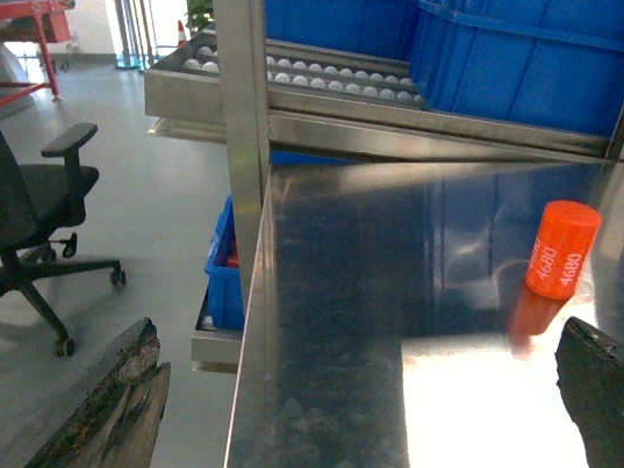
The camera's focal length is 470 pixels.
Question: Could you check if the capacitor near (562, 247) is closer to the camera than 100cm? True or false?
Answer: True

Question: Could you check if the surface at (436, 20) is closer to the camera than 40cm? True or false?
Answer: False

Question: Could you check if the surface at (562, 285) is closer to the camera than 25cm? True or false?
Answer: False

Question: Could you check if the surface at (367, 276) is closer to the camera than 20cm? True or false?
Answer: False

Question: Could you check if the surface at (300, 256) is closer to the camera than 91cm? True or false?
Answer: True

Question: Could you check if the surface at (372, 69) is closer to the camera than 56cm? True or false?
Answer: False

